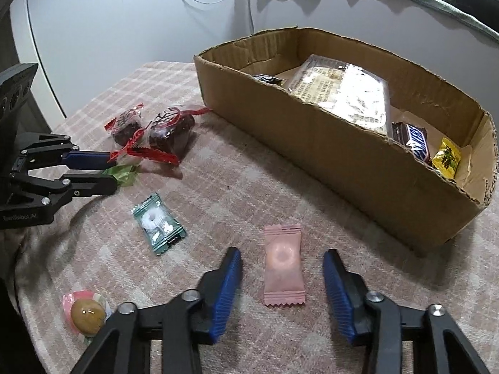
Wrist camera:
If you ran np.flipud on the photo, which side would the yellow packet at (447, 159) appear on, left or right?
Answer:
right
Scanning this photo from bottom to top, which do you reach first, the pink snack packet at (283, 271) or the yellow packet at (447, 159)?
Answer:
the pink snack packet
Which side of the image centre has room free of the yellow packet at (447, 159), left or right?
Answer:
left
